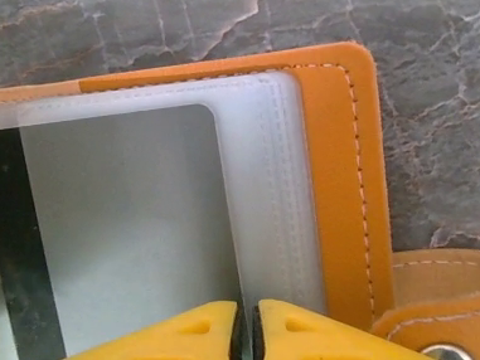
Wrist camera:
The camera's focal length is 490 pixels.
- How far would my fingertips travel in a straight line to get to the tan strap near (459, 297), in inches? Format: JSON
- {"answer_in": 1.5}
